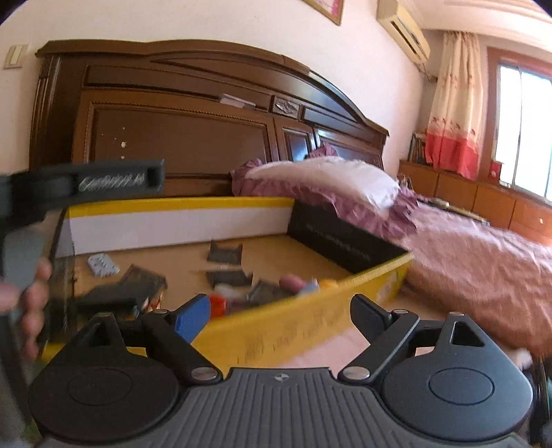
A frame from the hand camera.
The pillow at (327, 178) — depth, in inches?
24.5 inches.
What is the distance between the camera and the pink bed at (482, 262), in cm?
41.5 centimetres.
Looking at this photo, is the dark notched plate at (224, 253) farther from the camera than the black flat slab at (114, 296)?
Yep.
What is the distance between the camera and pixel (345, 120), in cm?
146.0 centimetres.
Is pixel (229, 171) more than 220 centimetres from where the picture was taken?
Nope.
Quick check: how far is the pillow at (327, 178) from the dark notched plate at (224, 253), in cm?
32.1 centimetres.
